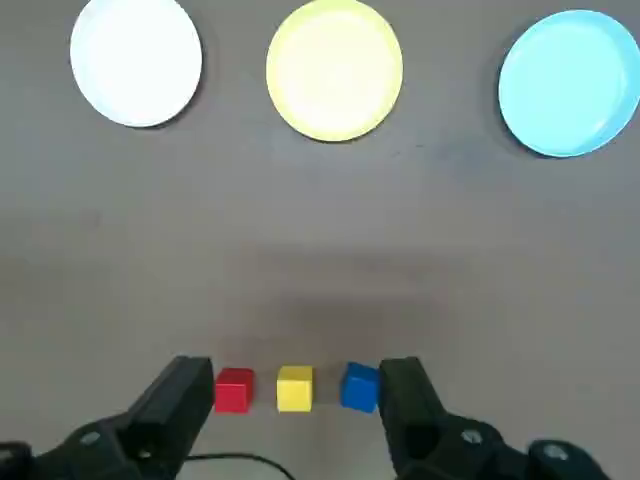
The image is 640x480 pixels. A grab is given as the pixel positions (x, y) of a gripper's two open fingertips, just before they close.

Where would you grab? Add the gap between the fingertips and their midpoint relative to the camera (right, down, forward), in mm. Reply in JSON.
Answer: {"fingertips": [[273, 384], [319, 385]], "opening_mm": 71, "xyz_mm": [-41, 216, 591]}

